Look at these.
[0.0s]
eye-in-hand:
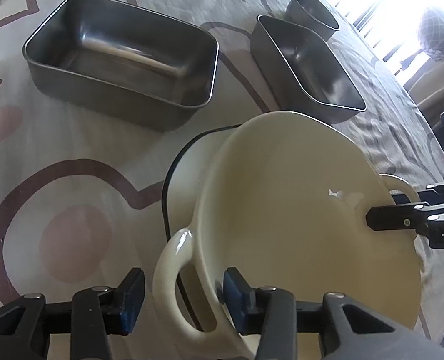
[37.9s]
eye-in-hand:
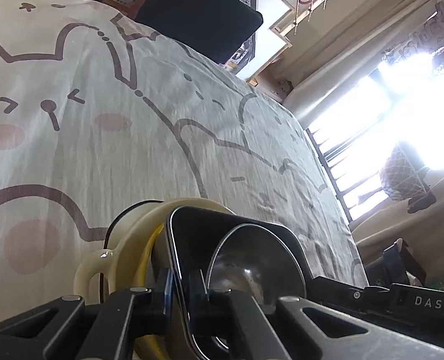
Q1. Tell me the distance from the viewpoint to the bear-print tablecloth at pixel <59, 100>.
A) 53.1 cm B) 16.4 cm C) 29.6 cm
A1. C)

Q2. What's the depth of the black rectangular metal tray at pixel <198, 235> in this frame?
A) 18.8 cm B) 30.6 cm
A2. A)

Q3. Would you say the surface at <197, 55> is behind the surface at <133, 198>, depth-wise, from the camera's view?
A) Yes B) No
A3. A)

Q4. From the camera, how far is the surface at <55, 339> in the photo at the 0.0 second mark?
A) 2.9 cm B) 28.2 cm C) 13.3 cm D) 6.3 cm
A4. C)

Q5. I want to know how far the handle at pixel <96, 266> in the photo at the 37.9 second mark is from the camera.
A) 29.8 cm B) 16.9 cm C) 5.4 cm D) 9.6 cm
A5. B)

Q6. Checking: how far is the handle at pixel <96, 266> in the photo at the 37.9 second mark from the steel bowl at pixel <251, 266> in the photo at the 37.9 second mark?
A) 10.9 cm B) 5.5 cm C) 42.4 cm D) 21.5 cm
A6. A)

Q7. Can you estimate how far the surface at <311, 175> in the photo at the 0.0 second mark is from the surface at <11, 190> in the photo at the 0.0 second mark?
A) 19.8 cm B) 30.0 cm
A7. A)

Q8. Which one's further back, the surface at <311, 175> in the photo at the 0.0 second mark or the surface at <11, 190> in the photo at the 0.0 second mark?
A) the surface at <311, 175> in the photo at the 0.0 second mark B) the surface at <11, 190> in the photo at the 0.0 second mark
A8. A)

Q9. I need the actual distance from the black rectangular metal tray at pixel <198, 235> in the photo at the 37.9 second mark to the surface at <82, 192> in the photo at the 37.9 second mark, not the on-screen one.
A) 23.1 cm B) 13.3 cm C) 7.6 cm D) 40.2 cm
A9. B)

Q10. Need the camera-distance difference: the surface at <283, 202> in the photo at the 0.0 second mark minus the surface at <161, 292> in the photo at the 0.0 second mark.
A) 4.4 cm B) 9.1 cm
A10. B)

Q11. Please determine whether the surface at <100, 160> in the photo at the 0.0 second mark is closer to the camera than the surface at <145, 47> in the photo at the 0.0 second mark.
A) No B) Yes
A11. B)

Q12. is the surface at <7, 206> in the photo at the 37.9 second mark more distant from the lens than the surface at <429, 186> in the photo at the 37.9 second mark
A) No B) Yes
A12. A)

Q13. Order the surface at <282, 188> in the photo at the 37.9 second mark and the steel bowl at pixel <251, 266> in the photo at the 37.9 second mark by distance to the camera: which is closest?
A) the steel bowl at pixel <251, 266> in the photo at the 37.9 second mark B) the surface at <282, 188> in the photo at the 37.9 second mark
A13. A)

